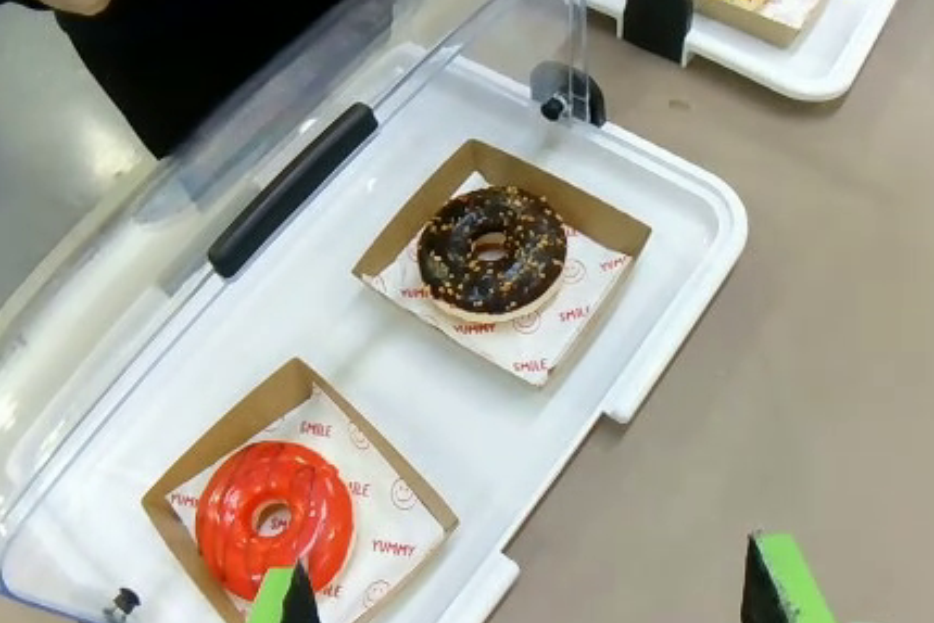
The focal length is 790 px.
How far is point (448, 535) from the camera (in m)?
0.42
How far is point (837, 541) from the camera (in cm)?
42.2
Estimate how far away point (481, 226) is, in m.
0.49
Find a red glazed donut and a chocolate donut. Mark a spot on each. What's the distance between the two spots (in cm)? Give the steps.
Red glazed donut: pixel (268, 474), depth: about 42.1 cm
Chocolate donut: pixel (509, 220), depth: about 49.2 cm
Difference across the image: about 20.1 cm
Depth difference = 49.2 - 42.1 = 7.1 cm
Total distance = sqrt(difference across the image^2 + depth difference^2) = sqrt(20.1^2 + 7.1^2) = 21.3 cm
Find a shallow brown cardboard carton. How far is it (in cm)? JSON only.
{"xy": [287, 387], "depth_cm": 45.5}
